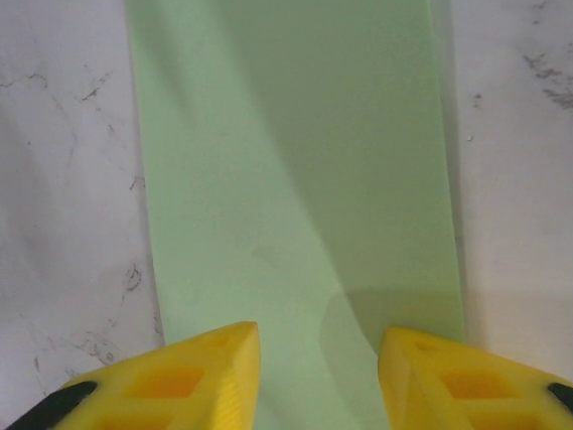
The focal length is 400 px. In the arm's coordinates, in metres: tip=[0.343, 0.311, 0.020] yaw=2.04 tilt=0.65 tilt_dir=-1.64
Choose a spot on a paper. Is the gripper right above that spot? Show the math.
Paper: pixel (287, 77)
Spot straight below the gripper: (339, 333)
Offset right in the image ≈ -0.013 m
Offset up in the image ≈ 0.063 m
Image right, in the arm's axes = (cos(yaw), sin(yaw)) = (cos(2.04), sin(2.04)) = (-0.452, 0.892)
Image up, in the arm's axes = (-sin(yaw), cos(yaw)) = (-0.892, -0.452)
Move = offset right × image right + offset up × image up = -0.013 × (-0.452, 0.892) + 0.063 × (-0.892, -0.452) = (-0.050, -0.040) m
Goal = tip + move = (0.343, 0.311) + (-0.050, -0.040) = (0.293, 0.271) m
Distance to move = √((-0.050)² + (-0.040)²) = 0.064 m
Lined up (within 0.02 m)? 0.064 ≥ 0.02, so no
